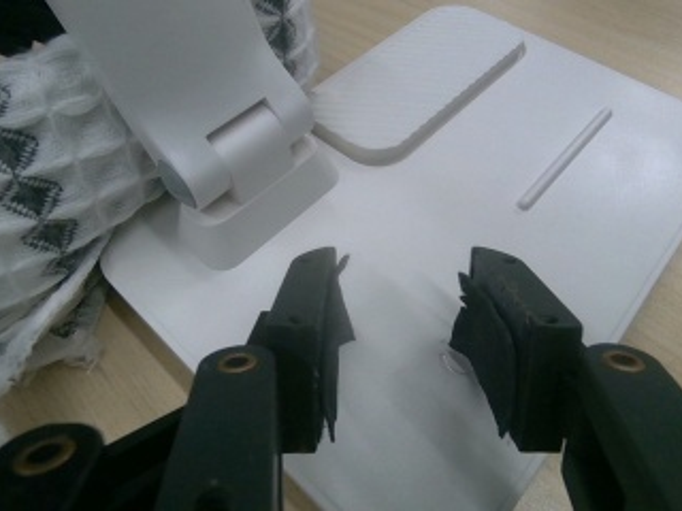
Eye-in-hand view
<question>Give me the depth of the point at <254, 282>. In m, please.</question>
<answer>0.121 metres</answer>
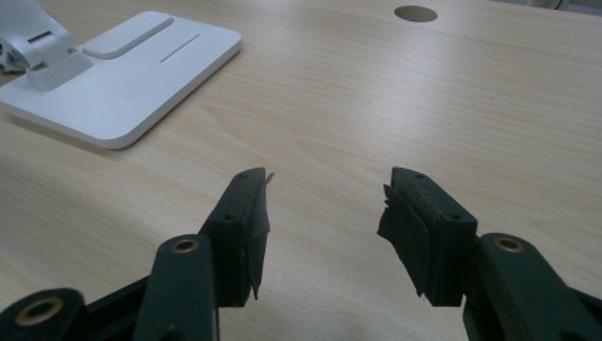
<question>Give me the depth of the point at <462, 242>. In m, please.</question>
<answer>0.070 metres</answer>
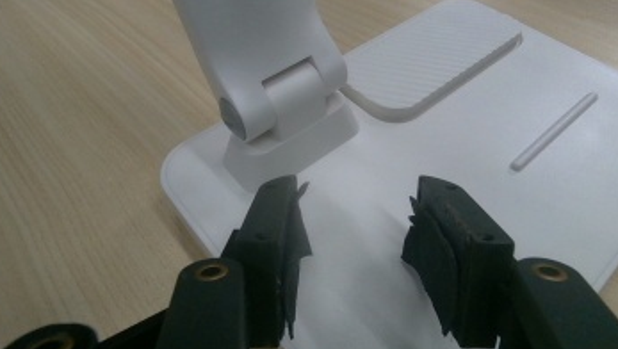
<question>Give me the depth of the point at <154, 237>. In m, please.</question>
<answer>0.134 metres</answer>
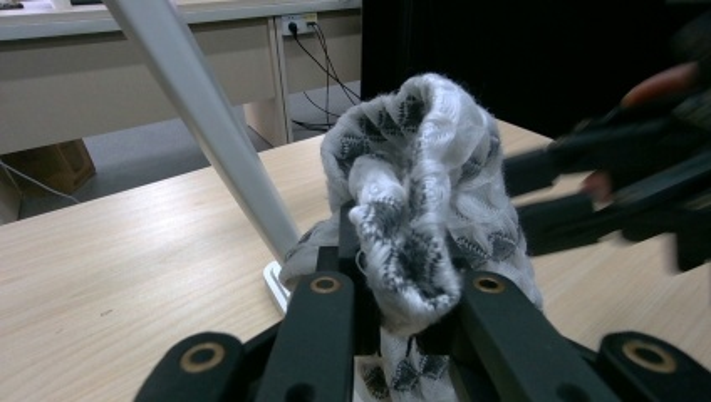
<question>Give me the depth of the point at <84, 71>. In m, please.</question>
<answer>1.269 metres</answer>
